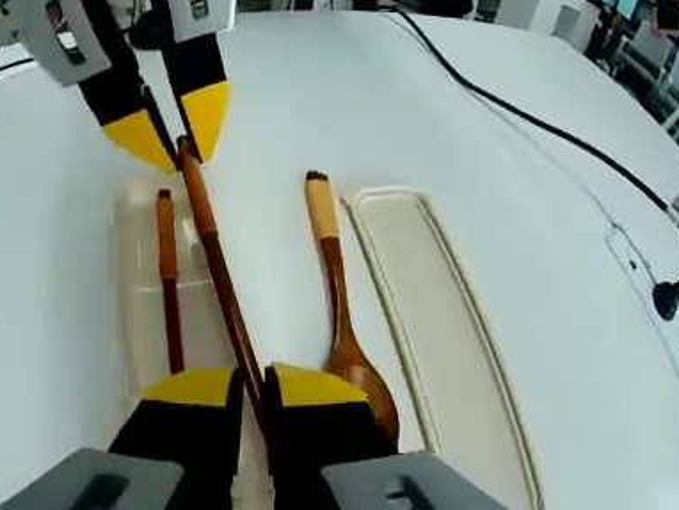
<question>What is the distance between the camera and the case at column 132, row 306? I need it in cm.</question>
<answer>I'd say 16.6 cm.</answer>
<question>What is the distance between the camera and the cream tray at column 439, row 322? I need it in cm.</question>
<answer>I'd say 20.4 cm.</answer>
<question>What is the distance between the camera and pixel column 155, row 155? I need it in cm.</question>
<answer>I'd say 14.1 cm.</answer>
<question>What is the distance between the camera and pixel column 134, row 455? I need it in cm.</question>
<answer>I'd say 5.7 cm.</answer>
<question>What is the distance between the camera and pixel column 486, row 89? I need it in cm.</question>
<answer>I'd say 39.1 cm.</answer>
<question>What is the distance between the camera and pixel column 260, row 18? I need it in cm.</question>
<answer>I'd say 39.4 cm.</answer>
